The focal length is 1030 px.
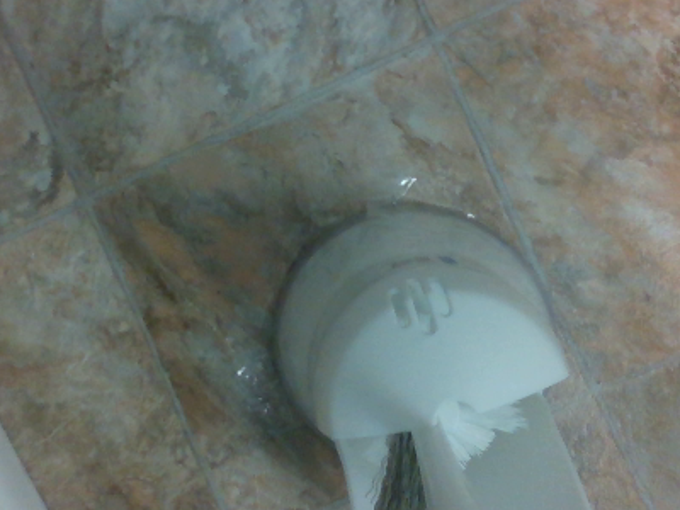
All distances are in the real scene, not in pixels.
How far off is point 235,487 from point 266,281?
0.107 metres

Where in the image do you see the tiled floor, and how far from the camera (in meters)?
(169, 9), 0.516 meters

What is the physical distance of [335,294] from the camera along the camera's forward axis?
438 millimetres

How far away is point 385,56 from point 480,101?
53 millimetres

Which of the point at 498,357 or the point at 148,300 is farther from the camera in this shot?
the point at 148,300

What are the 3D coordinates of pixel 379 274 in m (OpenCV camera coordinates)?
(0.016, 0.008, 0.403)

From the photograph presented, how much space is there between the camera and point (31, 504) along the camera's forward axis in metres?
0.523

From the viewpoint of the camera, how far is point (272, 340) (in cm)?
53.0

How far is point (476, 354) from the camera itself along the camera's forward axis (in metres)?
0.352

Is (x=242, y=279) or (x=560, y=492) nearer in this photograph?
(x=560, y=492)

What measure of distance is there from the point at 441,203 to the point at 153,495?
8.30 inches

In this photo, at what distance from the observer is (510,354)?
355mm

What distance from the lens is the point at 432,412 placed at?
1.136 ft

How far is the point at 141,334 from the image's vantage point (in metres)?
0.530

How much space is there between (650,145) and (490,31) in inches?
3.82

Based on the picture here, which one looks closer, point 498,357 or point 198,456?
point 498,357

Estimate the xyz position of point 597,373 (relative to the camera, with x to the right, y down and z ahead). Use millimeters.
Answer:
(129, 59, 531)

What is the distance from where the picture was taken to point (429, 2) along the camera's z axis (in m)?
0.515
